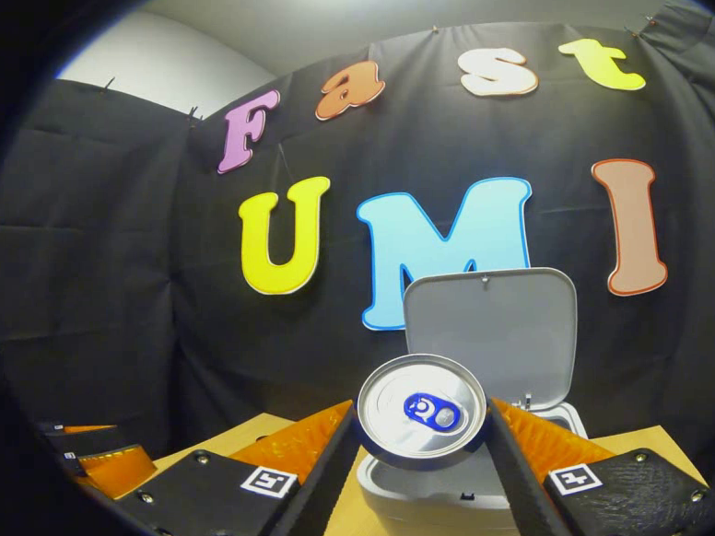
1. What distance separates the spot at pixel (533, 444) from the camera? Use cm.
about 7.8 cm
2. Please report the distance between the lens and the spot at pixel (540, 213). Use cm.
about 45.5 cm
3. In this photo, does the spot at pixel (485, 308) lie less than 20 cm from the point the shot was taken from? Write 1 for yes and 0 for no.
0
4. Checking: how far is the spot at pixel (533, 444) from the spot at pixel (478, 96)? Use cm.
about 73.6 cm
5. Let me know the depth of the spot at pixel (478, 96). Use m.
about 0.535 m
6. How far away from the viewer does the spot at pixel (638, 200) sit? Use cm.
about 36.0 cm
